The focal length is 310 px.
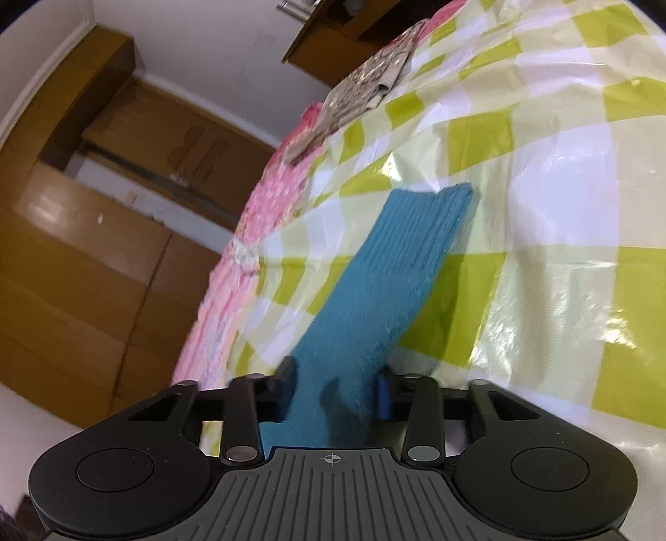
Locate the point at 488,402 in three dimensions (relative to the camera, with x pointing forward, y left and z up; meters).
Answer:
(0.074, -0.043, -0.031)

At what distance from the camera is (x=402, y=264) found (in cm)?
14.4

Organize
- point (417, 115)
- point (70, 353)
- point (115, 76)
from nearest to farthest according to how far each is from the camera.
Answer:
1. point (417, 115)
2. point (70, 353)
3. point (115, 76)

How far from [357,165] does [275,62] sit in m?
1.978

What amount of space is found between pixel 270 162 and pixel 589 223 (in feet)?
3.760

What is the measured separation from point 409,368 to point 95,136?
2.936m

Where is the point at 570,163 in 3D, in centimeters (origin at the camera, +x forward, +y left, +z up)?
(9.2, -9.7, 5.1)

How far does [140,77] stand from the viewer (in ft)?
6.485

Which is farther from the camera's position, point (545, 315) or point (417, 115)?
point (417, 115)

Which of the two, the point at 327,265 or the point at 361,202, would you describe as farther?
the point at 327,265

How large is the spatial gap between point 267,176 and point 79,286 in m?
1.657

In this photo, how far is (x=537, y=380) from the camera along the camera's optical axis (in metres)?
0.083

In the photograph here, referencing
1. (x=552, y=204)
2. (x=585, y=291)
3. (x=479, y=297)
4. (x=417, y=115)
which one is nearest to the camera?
(x=585, y=291)

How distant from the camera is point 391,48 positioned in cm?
41.7

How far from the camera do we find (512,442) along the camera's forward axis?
54 mm

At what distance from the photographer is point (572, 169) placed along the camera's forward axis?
0.090 m

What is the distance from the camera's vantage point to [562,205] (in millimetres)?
92

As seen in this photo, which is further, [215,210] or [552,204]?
[215,210]

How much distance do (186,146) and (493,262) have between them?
274.4 centimetres

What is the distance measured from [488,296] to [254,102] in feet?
8.706

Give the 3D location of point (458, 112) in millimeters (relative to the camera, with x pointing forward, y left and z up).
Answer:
(175, -86, 119)

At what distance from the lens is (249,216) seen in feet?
2.885

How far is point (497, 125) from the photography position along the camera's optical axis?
5.33 inches
